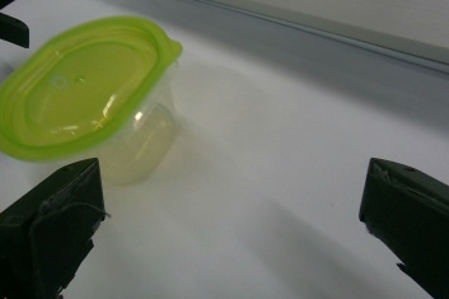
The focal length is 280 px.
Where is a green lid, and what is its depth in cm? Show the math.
Location: (71, 96)
Endpoints: (12, 155), (147, 20)
Apparent size = √((147 − 12)² + (155 − 20)²) = 191 px
Actual size ≈ 10.4 cm
Depth = focal length × actual size / apparent size = 280 × 10.4 / 191 = 15.2 cm
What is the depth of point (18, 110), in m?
0.153
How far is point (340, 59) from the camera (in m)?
0.189
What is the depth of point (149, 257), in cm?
15.2
